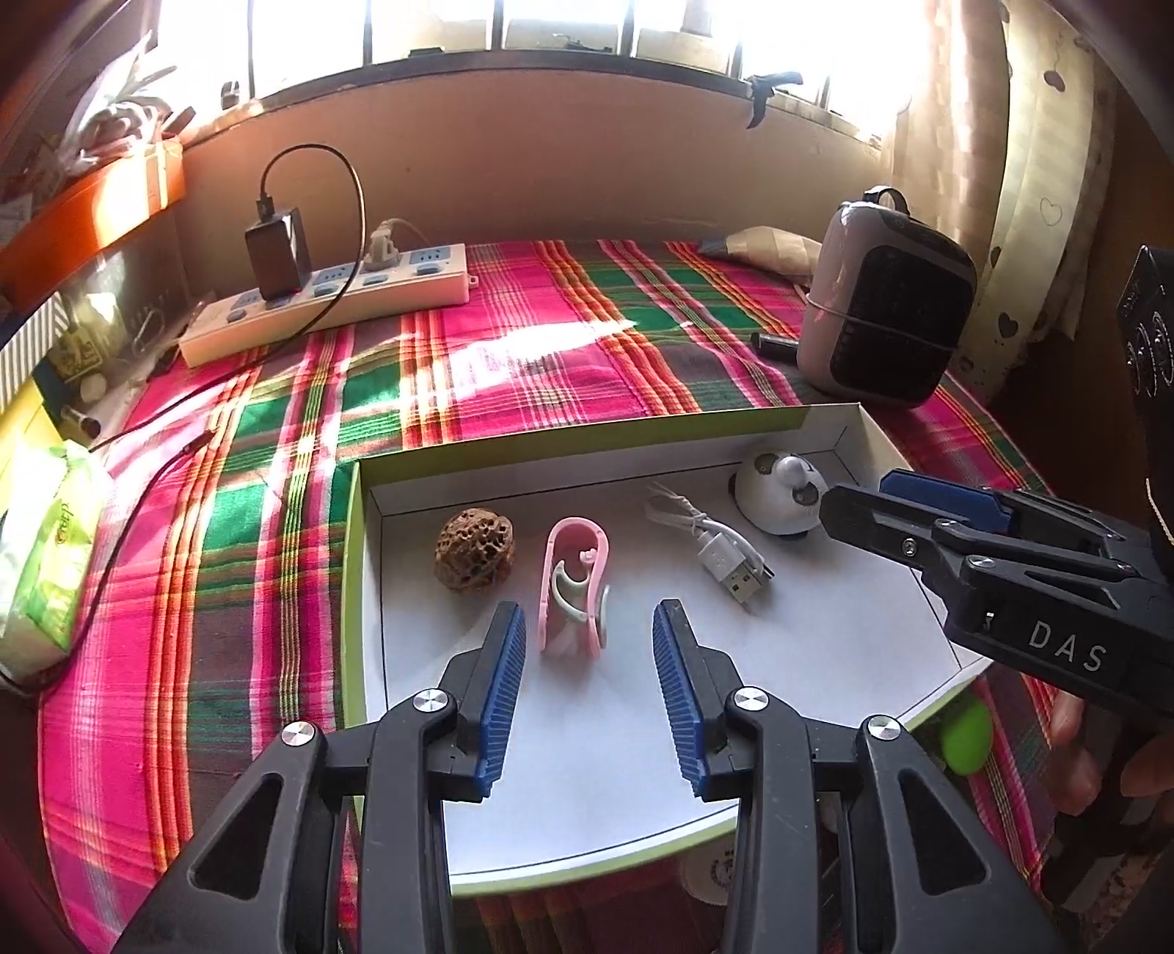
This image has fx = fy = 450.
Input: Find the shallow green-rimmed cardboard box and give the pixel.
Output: column 588, row 439
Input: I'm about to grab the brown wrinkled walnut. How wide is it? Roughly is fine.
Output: around 3 cm
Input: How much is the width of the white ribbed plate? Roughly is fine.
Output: no white ribbed plate in view
